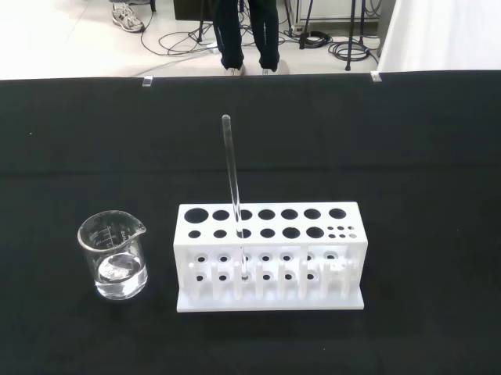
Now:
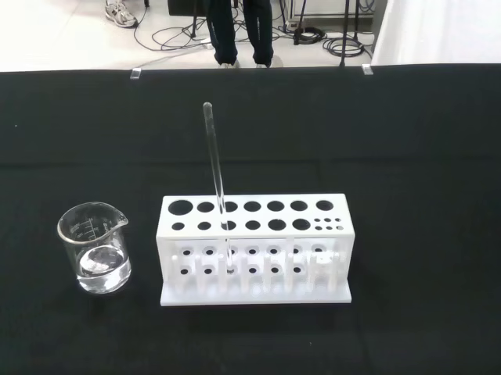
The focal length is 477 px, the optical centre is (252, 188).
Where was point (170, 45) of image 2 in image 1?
[176, 50]
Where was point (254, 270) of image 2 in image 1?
[268, 277]
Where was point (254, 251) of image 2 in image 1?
[268, 258]
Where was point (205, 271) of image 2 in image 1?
[220, 278]
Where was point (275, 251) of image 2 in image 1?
[288, 258]
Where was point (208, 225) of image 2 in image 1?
[224, 233]
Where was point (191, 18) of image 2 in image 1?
[197, 22]
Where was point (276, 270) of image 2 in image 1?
[290, 277]
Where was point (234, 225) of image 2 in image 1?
[249, 233]
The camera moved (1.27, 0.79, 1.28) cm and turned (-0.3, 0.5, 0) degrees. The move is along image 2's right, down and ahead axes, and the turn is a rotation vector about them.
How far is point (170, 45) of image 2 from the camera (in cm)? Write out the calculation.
Match in image 1: (176, 50)
Lens distortion: small
Corrected for the turn = (176, 50) rotated by (0.3, -0.5, 0) degrees = (172, 47)
Shift in x = 172 - 170 = 2 px, too small to triangulate
Depth: about 289.8 cm
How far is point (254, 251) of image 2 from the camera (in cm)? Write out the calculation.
Match in image 1: (268, 258)
Lens distortion: small
Corrected for the turn = (268, 258) rotated by (0.3, -0.5, 0) degrees = (264, 255)
Shift in x = 264 - 254 = 10 px
Pixels from centre = 264 - 252 = 12 px
Depth = (focal length * move right - pixels from centre * move ahead) / shift = (477 * 1.27 - 12 * 1.28) / 10 = (605.79 - 15.36) / 10 = 590.43 / 10 = 59.0 cm
